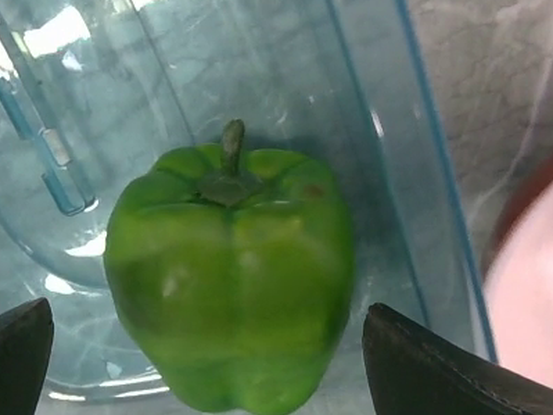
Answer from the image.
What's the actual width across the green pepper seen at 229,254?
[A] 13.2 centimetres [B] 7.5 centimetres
B
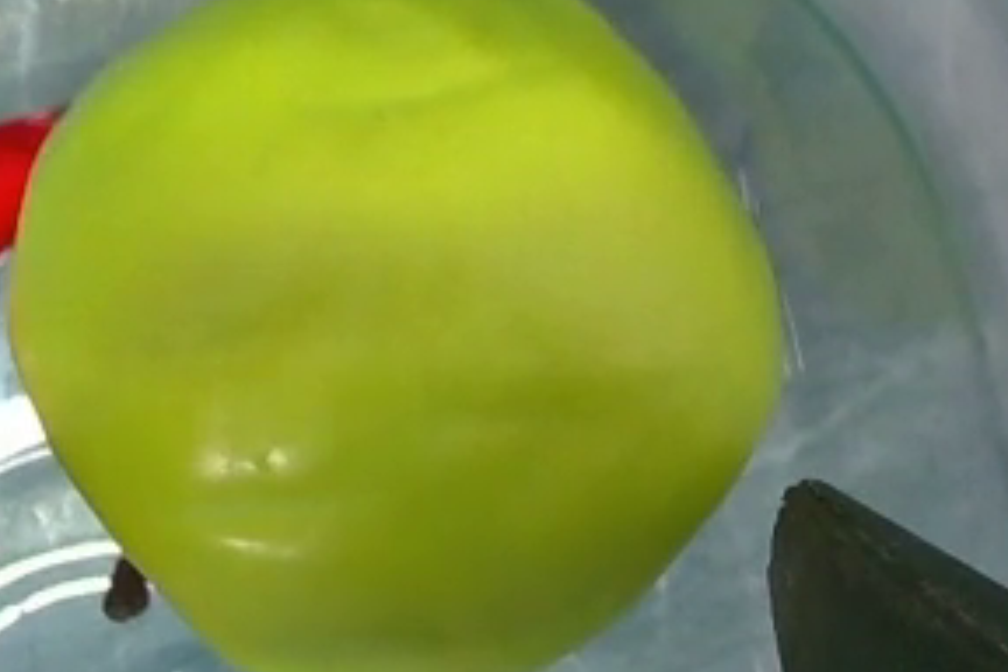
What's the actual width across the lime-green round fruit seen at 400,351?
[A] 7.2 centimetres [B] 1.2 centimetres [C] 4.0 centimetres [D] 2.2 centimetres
A
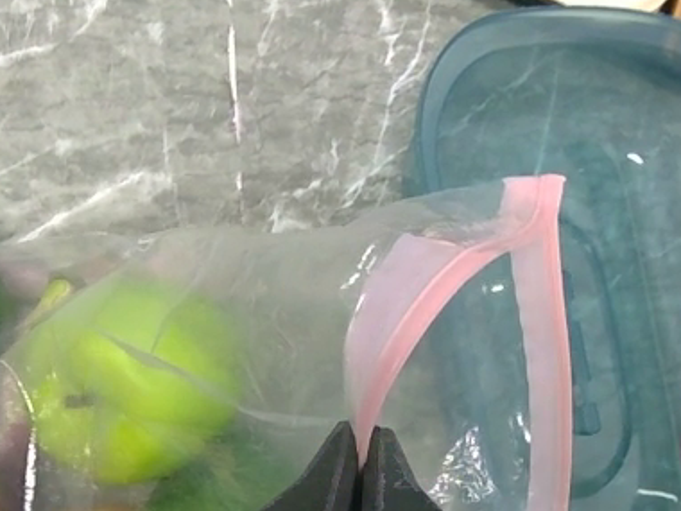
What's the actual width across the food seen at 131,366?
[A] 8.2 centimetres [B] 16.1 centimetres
A
